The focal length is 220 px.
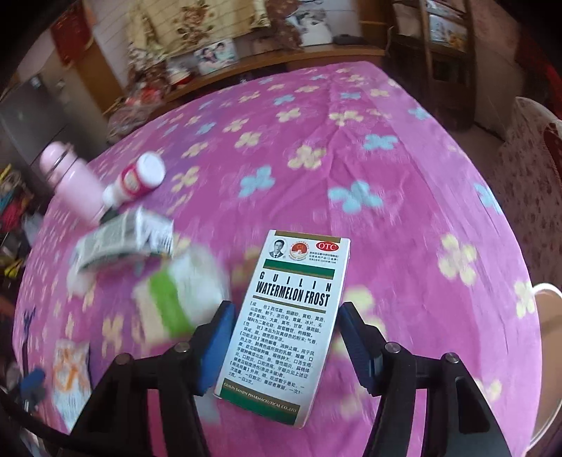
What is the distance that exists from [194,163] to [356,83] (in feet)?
1.056

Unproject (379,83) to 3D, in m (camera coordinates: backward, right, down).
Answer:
(-0.289, 0.177, -0.308)

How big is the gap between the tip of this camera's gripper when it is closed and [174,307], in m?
0.076

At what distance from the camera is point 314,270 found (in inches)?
4.22

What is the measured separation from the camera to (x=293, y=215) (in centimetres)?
16.9

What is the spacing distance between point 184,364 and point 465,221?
0.206m

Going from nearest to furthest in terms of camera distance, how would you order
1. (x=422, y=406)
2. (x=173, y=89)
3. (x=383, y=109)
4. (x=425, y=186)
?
(x=422, y=406), (x=425, y=186), (x=383, y=109), (x=173, y=89)

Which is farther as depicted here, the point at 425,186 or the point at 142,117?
the point at 142,117

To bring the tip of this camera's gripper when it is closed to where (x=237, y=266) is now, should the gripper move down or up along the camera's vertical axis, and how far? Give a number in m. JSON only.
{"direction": "up", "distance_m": 0.023}

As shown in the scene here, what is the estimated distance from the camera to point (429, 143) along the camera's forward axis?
183 mm

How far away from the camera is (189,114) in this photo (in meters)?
0.396

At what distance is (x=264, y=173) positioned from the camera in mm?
204

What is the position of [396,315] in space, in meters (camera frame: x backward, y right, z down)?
(-0.114, 0.068, 0.041)

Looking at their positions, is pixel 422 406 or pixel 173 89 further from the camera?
pixel 173 89

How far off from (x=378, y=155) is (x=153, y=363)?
0.232 meters

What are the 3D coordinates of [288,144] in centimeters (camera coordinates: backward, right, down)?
(-22.4, 0.4, -11.7)

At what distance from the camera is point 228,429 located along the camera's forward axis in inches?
3.85

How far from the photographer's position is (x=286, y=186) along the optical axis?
0.188m

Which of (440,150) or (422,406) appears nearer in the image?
(422,406)

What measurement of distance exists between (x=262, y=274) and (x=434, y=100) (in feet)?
4.112

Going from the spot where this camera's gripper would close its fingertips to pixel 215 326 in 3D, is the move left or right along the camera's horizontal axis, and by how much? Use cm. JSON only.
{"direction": "left", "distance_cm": 3.2}

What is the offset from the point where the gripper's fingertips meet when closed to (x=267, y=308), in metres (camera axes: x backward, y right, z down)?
(0.027, -0.009, -0.007)

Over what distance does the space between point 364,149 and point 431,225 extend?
10.6 cm

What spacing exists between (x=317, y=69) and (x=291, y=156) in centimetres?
38.9

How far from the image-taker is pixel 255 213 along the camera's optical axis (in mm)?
179

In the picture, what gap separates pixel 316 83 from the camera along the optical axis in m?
0.328

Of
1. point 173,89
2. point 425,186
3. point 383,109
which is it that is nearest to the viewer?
point 425,186
